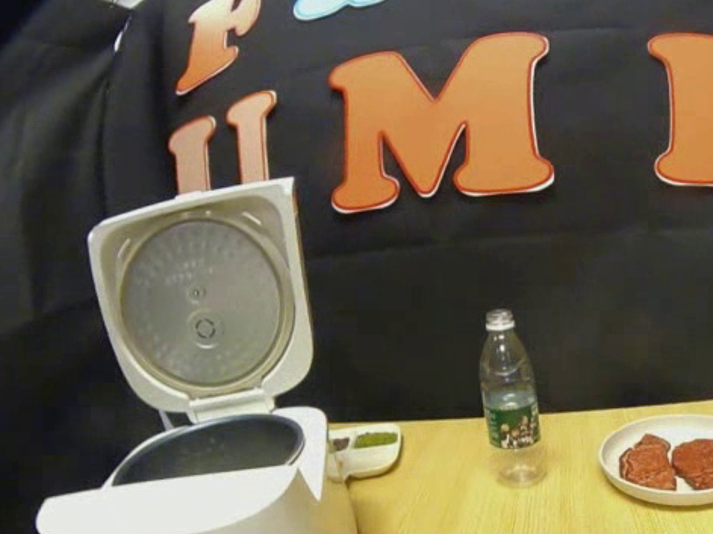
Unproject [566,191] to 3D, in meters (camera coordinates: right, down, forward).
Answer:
(0.291, -0.131, 0.647)

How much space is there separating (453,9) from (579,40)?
0.218 m

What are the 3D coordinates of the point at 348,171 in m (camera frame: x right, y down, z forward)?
(-0.023, -0.173, 0.790)

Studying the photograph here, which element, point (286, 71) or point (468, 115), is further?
point (286, 71)

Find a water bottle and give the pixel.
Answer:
(509,386)

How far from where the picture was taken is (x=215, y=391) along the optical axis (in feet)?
1.748

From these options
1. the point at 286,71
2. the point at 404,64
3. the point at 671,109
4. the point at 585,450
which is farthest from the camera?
the point at 286,71

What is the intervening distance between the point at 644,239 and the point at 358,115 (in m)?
0.508

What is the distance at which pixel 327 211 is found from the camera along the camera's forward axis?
2.674 feet

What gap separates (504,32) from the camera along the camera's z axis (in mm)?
670

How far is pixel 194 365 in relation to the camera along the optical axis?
0.529m

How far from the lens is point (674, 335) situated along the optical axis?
23.03 inches

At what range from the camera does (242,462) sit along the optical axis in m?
0.502

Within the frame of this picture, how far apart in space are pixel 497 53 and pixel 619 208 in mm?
341

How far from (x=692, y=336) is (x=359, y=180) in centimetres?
59.2

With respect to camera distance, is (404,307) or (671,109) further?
(404,307)

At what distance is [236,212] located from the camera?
48.4 cm

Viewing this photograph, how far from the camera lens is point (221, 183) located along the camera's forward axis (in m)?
0.914

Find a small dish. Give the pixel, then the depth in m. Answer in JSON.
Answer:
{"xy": [368, 447], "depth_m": 0.672}
